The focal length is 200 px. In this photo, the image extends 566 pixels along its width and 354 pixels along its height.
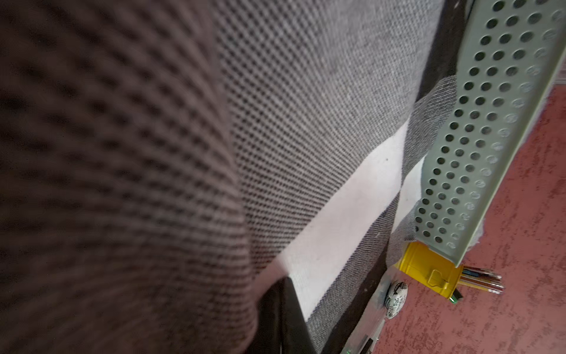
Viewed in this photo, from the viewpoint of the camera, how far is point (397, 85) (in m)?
0.090

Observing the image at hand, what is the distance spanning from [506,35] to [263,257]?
32.5 cm

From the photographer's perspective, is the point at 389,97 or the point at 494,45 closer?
the point at 389,97

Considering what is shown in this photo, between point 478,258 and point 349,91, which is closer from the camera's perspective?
point 349,91

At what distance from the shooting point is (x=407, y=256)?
1.794ft

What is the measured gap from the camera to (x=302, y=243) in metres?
0.095

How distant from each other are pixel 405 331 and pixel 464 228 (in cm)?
64.3

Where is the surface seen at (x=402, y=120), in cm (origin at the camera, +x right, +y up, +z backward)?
(7.2, 3.0, -11.7)

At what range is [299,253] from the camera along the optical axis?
0.314ft

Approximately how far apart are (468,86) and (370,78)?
257 millimetres

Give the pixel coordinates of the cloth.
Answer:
(306,107)

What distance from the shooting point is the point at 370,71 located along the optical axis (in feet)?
0.240

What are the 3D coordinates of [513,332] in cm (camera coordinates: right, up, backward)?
(61.7, -38.9, -52.5)

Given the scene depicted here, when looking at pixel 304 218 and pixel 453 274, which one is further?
pixel 453 274

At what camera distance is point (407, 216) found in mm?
263

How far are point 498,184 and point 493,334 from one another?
0.618 m

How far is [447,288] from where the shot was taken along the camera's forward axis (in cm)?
48.1

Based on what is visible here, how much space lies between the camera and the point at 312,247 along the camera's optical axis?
0.103m
